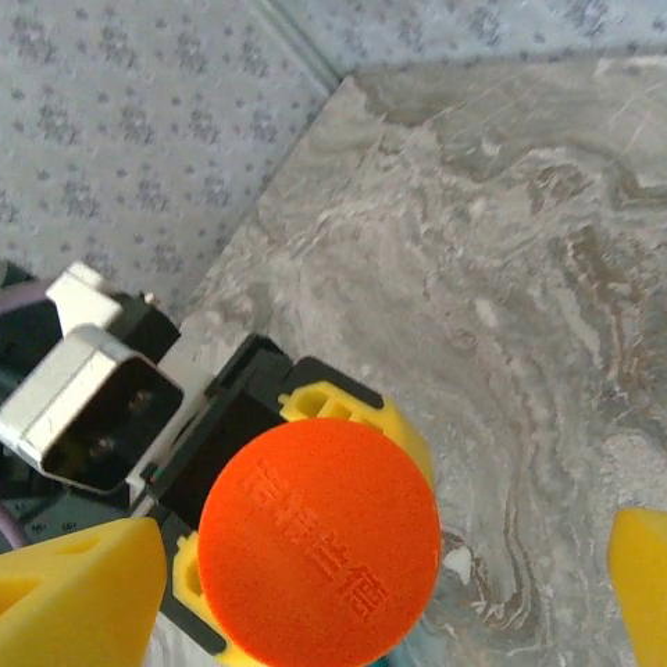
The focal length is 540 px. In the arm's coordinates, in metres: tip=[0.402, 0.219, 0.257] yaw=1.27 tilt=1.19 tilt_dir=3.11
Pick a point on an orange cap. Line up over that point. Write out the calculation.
Orange cap: pixel (320, 524)
Spot straight below the gripper: (440, 564)
Gap right in the picture: about -0.019 m
Gap up in the picture: about 0.008 m
Picture right, in the arm's axes = (cos(yaw), sin(yaw)) = (cos(1.27), sin(1.27)) = (0.296, 0.955)
Picture up, in the arm's axes = (-sin(yaw), cos(yaw)) = (-0.955, 0.296)
Move = gap right * picture right + gap up * picture up = -0.019 * (0.296, 0.955) + 0.008 * (-0.955, 0.296) = (-0.013, -0.016) m
Goal = tip + move = (0.402, 0.219) + (-0.013, -0.016) = (0.389, 0.203) m
Distance to move = sqrt((-0.013)^2 + (-0.016)^2) = 0.021 m
Already lined up (within 0.02 m)? 0.021 >= 0.02, so no
